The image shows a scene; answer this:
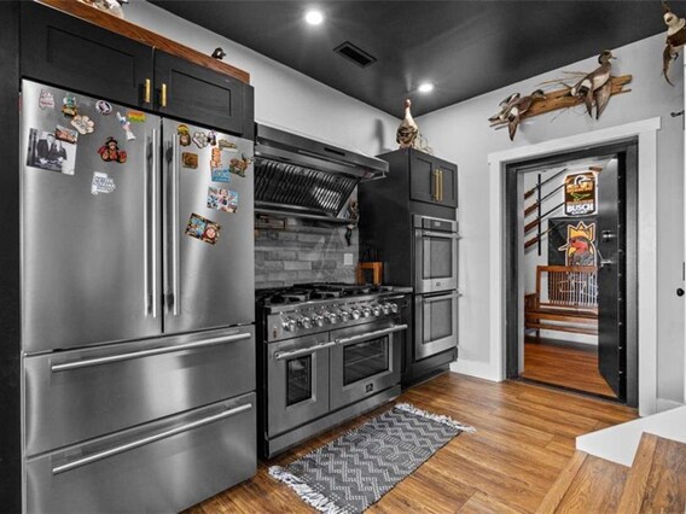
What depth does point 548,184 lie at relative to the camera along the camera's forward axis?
5.83 m

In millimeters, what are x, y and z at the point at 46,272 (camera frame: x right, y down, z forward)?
(-1110, 57, 1331)

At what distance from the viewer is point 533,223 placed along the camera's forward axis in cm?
588

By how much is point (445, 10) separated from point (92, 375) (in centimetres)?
289

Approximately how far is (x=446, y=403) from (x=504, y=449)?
74cm

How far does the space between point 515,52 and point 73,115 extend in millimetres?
3095

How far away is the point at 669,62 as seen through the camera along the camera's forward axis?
2683 millimetres

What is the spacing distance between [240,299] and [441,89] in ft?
9.61

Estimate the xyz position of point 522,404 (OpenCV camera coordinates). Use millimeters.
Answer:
(1463, 1211, 3031)

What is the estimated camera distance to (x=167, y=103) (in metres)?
1.66

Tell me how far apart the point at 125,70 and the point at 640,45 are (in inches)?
142

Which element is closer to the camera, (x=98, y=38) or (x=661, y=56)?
(x=98, y=38)

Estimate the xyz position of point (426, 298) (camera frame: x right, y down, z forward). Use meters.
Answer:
(0.78, 0.39, 3.45)

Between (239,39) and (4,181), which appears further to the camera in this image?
(239,39)

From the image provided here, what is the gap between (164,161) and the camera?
1644 mm

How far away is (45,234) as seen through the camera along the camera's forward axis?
133cm

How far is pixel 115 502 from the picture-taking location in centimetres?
148

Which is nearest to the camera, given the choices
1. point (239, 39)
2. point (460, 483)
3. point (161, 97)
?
point (161, 97)

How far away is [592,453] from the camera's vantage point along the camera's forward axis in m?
2.27

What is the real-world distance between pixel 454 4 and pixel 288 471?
3.06 m

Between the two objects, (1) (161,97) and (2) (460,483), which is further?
(2) (460,483)

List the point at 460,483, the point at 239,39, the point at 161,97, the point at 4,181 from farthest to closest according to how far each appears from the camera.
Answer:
the point at 239,39 > the point at 460,483 > the point at 161,97 > the point at 4,181

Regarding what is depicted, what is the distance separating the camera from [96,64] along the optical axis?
1457mm
